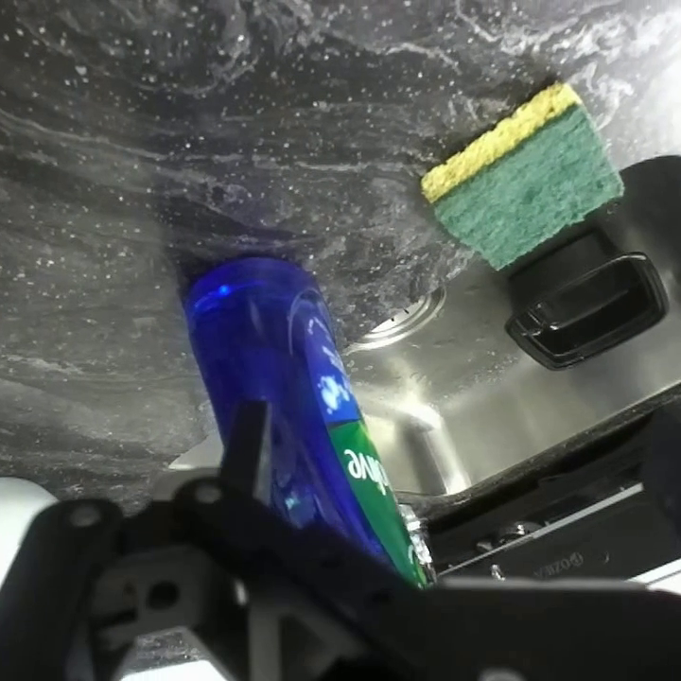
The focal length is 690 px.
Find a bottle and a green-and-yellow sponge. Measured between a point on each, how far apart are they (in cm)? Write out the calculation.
Bottle: at (261, 334), depth ≈ 28.4 cm
Green-and-yellow sponge: at (530, 178), depth ≈ 29.8 cm
Gap across the image ≈ 13.2 cm
Depth gap = 29.8 - 28.4 = 1.4 cm
Distance = √(gap across the image² + depth gap²) = √(13.2² + 1.4²) = 13.3 cm
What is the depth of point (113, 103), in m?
0.217
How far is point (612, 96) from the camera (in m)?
0.293
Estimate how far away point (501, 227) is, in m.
0.323
